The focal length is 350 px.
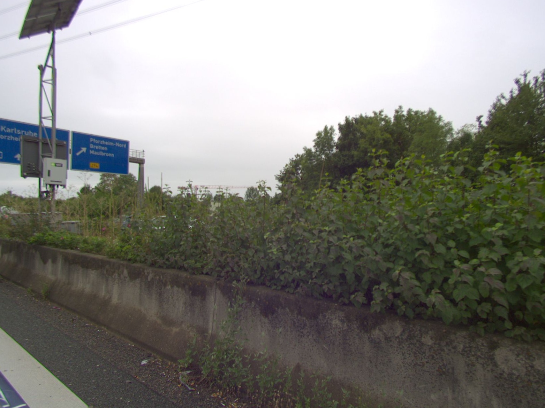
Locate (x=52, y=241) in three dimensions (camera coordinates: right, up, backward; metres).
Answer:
(-4.00, -0.66, -6.25)

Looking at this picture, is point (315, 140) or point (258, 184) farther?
point (315, 140)

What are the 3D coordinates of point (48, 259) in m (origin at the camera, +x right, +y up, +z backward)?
(-3.94, -0.95, -6.07)

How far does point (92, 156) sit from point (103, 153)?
56.2 inches

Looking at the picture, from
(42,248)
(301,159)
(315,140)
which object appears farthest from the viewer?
(301,159)

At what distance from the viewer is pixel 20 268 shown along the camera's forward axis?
6.96 meters

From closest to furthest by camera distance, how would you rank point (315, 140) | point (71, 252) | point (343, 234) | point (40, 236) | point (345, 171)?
point (343, 234)
point (71, 252)
point (40, 236)
point (345, 171)
point (315, 140)

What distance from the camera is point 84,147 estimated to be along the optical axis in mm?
39126

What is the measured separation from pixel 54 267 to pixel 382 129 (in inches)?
1375

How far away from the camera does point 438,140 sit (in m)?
27.2

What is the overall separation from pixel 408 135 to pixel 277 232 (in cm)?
3069

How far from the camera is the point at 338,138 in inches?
1619

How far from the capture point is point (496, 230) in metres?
2.17

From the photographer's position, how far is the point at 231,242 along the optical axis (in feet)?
13.1

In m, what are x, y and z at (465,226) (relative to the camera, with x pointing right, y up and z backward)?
(1.17, -0.13, -2.12)

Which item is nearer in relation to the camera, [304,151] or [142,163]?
[304,151]

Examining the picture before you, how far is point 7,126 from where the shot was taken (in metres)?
33.7

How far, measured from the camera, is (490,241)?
206 cm

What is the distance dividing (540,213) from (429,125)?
1099 inches

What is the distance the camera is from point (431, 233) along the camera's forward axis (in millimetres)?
2184

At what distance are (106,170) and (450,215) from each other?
4448 cm

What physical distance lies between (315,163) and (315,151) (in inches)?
48.5
